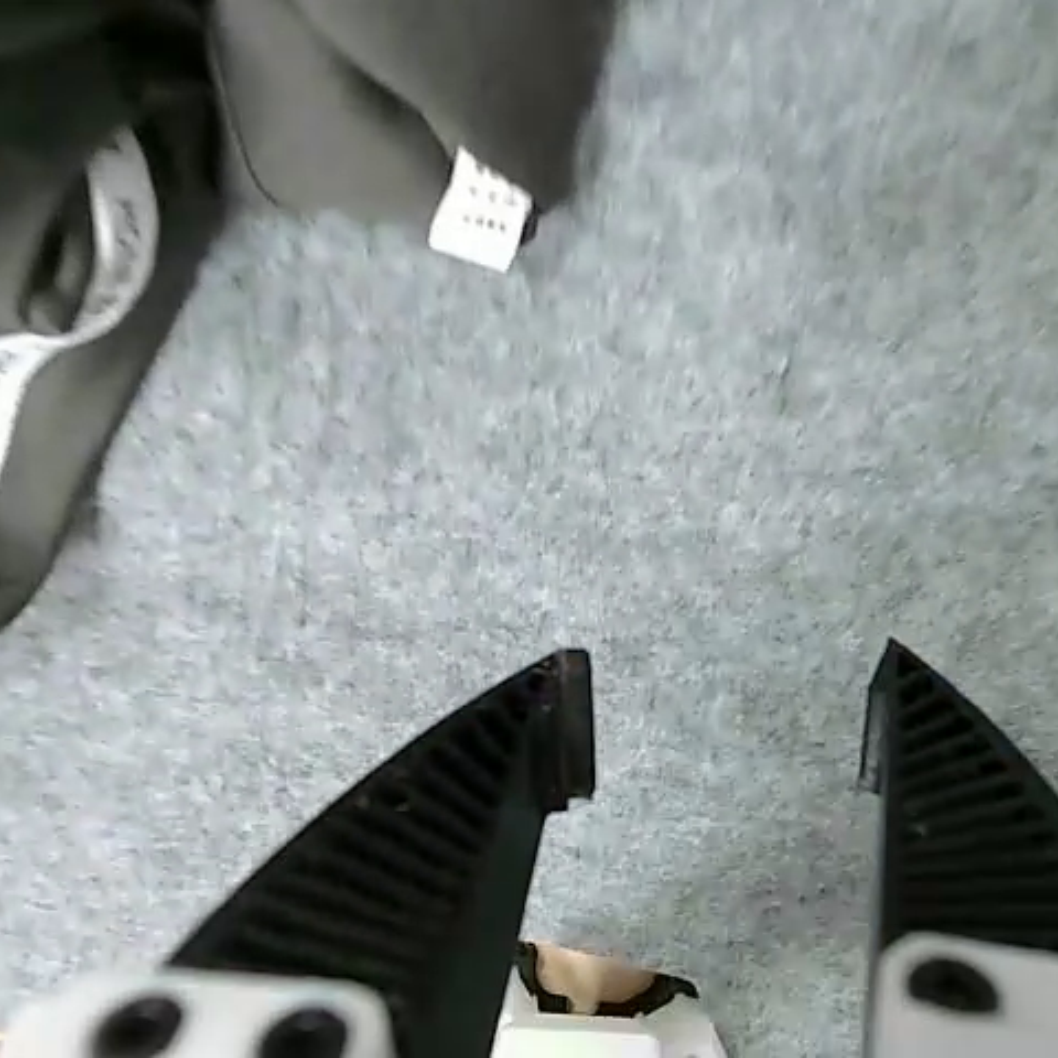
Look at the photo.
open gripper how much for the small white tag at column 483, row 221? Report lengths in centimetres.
1.4 cm

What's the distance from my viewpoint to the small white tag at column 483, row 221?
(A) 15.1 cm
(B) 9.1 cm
(A)

